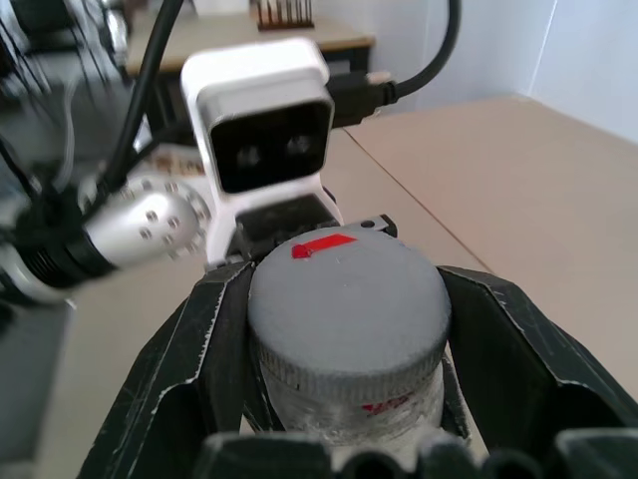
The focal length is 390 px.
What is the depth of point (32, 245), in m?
0.213
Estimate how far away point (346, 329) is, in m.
0.082
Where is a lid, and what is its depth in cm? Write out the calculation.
Pixel: (346, 304)
Edge pixels: (249, 301), (448, 328)
Size in the image = √((448 − 249)² + (328 − 301)²) = 201 px
Physical size ≈ 4.4 cm
Distance from the camera = focal length × physical size / size in the image = 390 × 4.4 / 201 = 8.5 cm
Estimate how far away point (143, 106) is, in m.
0.135
